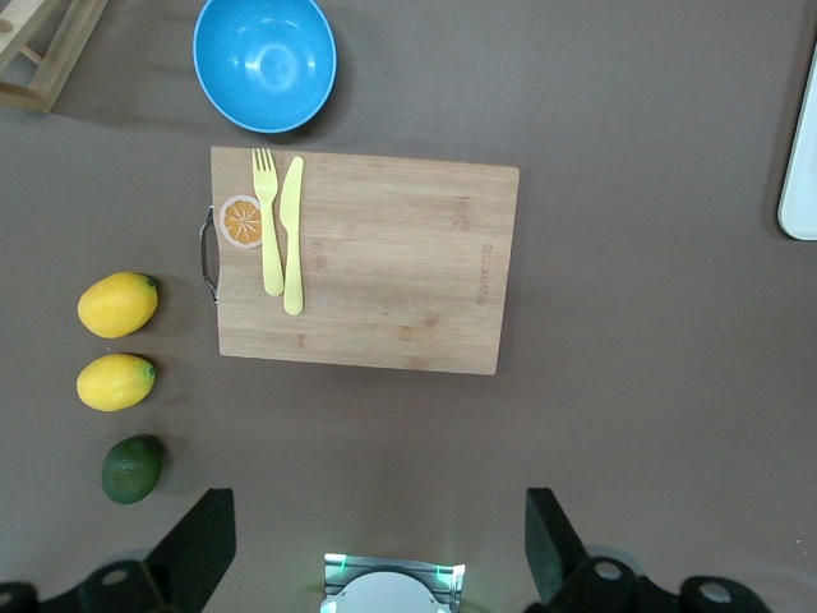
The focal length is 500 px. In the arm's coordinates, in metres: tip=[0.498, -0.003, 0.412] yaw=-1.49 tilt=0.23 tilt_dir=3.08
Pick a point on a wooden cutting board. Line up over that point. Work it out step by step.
Wooden cutting board: pixel (406, 236)
Spot straight below the gripper: (414, 255)
Offset right in the picture ≈ -0.008 m
Offset up in the picture ≈ 0.021 m
Picture right, in the arm's axes = (cos(yaw), sin(yaw)) = (cos(-1.49), sin(-1.49)) = (0.081, -0.997)
Picture up, in the arm's axes = (-sin(yaw), cos(yaw)) = (0.997, 0.081)
Move = offset right × picture right + offset up × picture up = -0.008 × (0.081, -0.997) + 0.021 × (0.997, 0.081) = (0.020, 0.010) m
Target = tip + move = (0.498, -0.003) + (0.020, 0.010) = (0.518, 0.007) m
Length of the move = √(0.020² + 0.010²) = 0.022 m
Lined up already (within 0.02 m)? 0.022 ≥ 0.02, so no
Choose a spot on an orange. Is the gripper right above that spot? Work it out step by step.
Orange: pixel (239, 217)
Spot straight below the gripper: (414, 255)
Offset right in the picture ≈ -0.188 m
Offset up in the picture ≈ 0.047 m
Picture right, in the arm's axes = (cos(yaw), sin(yaw)) = (cos(-1.49), sin(-1.49)) = (0.081, -0.997)
Picture up, in the arm's axes = (-sin(yaw), cos(yaw)) = (0.997, 0.081)
Move = offset right × picture right + offset up × picture up = -0.188 × (0.081, -0.997) + 0.047 × (0.997, 0.081) = (0.032, 0.191) m
Target = tip + move = (0.498, -0.003) + (0.032, 0.191) = (0.530, 0.188) m
Length of the move = √(0.032² + 0.191²) = 0.194 m
Lined up (within 0.02 m)? 0.194 ≥ 0.02, so no
